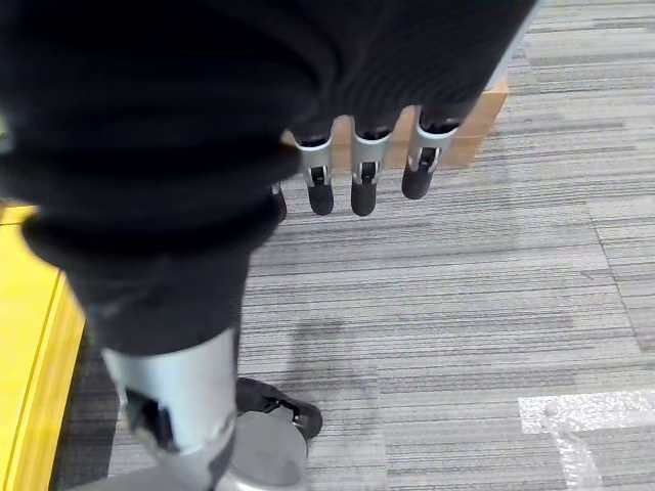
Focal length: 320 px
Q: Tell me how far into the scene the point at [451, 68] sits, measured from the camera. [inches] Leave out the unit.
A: 3.1
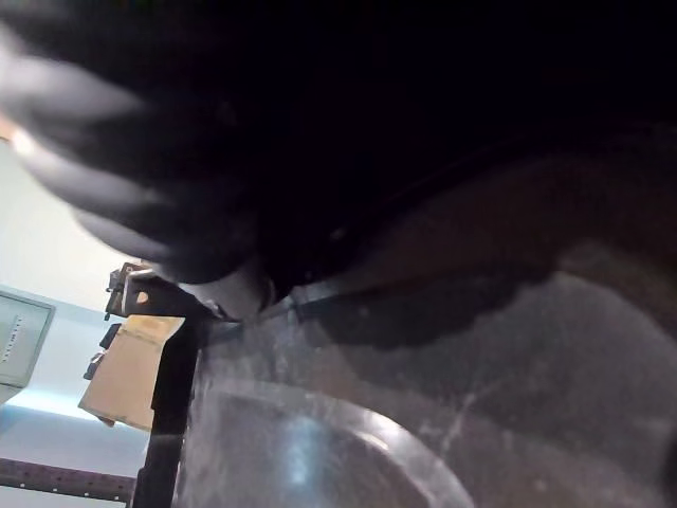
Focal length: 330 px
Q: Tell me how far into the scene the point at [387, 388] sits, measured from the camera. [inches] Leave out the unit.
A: 4.1
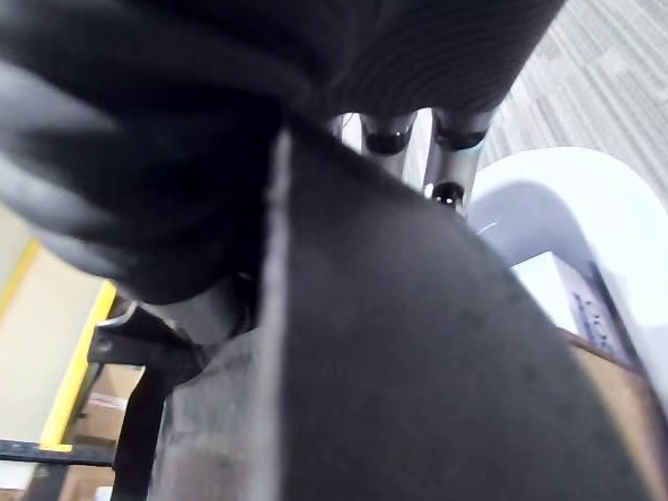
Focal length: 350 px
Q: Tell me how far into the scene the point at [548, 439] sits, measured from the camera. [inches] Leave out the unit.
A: 2.7
